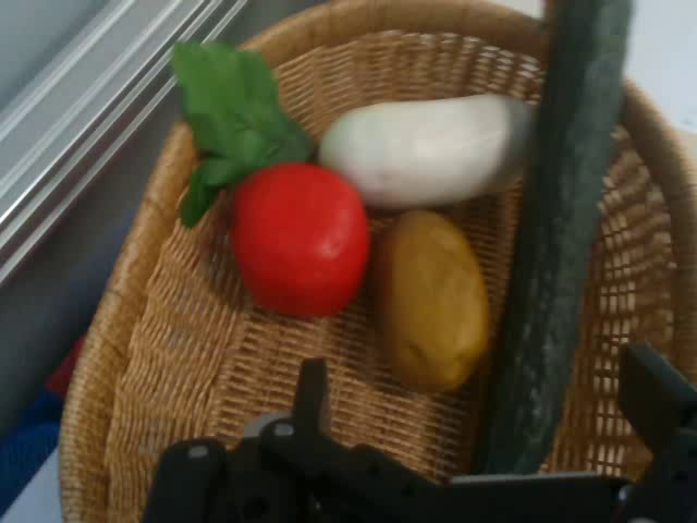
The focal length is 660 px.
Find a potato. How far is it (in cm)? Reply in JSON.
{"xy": [431, 300], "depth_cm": 29.9}
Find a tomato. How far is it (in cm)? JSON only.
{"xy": [301, 240], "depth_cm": 29.9}
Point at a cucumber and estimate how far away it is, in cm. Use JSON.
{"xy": [561, 240], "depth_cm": 30.4}
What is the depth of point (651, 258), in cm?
34.6
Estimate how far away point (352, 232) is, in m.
0.31
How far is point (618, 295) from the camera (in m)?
0.35
